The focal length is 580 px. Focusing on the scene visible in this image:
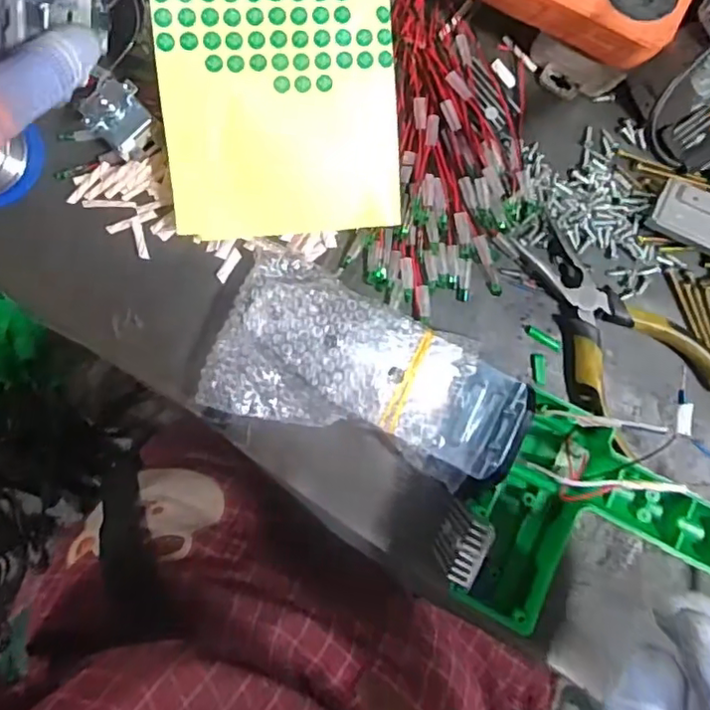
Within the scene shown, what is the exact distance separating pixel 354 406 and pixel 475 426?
66 mm

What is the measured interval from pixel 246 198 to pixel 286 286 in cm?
5.7

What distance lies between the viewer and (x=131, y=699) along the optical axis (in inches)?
10.53

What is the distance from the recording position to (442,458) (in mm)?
332

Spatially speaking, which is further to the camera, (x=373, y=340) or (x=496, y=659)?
(x=496, y=659)

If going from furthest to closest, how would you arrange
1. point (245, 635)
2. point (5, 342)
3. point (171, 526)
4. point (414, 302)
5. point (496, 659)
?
1. point (5, 342)
2. point (496, 659)
3. point (171, 526)
4. point (245, 635)
5. point (414, 302)

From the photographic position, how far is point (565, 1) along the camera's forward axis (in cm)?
28.8

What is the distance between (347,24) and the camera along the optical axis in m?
0.288

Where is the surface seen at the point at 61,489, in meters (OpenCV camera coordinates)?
(-0.520, 0.220, 1.056)

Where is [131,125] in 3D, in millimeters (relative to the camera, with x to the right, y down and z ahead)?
(-127, -131, 300)

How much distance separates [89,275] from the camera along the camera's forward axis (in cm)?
33.4

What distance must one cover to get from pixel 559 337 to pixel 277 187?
7.59 inches

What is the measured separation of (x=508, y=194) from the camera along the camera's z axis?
1.136 feet

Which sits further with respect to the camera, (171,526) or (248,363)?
(171,526)

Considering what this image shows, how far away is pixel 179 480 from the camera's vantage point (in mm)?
500

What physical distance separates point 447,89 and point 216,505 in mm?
351

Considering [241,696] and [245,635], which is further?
[245,635]

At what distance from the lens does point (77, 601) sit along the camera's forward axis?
1.370 feet

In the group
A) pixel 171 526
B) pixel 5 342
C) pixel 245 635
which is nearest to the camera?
pixel 245 635

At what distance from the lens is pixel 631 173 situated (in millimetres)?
366

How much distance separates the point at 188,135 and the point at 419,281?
0.522ft

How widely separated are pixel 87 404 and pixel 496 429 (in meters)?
0.919

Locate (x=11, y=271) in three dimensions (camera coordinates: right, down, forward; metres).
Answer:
(-0.205, -0.052, 0.328)
